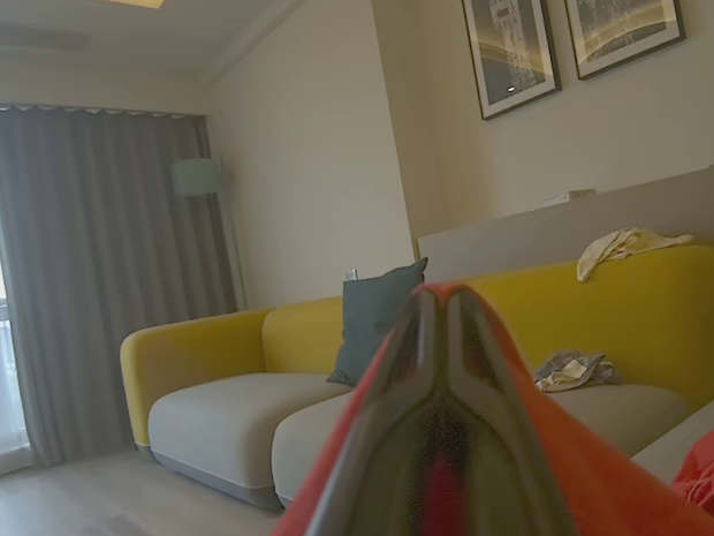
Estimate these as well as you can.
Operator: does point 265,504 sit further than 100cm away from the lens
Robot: Yes.
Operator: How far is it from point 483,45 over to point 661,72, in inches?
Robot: Around 32.7in, point to point.
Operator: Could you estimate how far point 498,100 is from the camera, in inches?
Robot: 90.9in or so.
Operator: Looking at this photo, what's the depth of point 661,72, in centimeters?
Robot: The depth is 173.9cm.
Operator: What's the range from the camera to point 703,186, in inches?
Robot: Close to 55.0in.
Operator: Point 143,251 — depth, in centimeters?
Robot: Point 143,251 sits about 361.5cm away.
